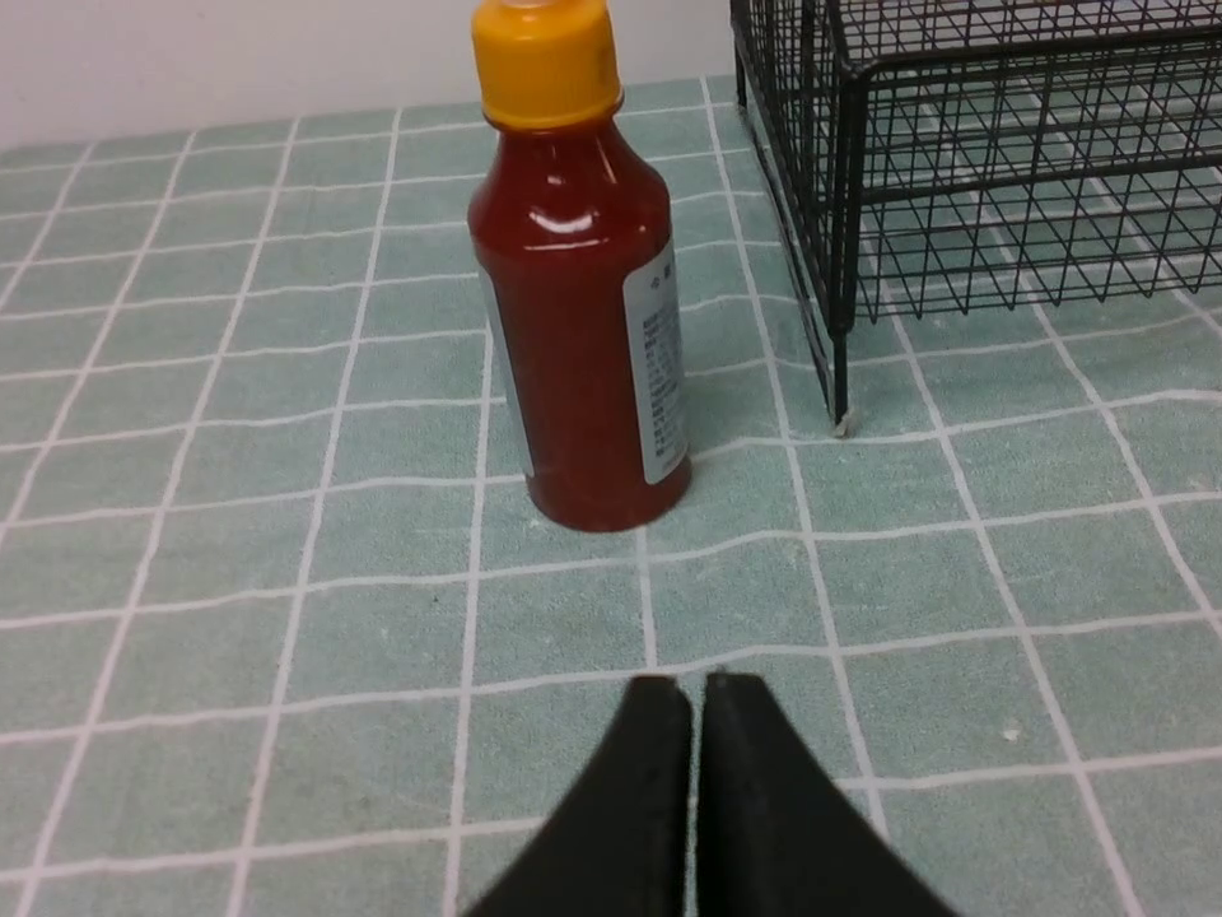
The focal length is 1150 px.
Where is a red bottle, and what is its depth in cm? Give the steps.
Position in the image: (582, 306)
Edges: (481, 271), (674, 257)
Span in pixels = sqrt((674 - 481)^2 + (271 - 257)^2) = 194 px
True span: about 4.6 cm
Depth = focal length * true span / span in pixels = 1150 * 4.6 / 194 = 27.3 cm
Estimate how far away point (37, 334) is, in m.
0.422
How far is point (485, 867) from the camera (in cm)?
25.3
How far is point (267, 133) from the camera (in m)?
0.539
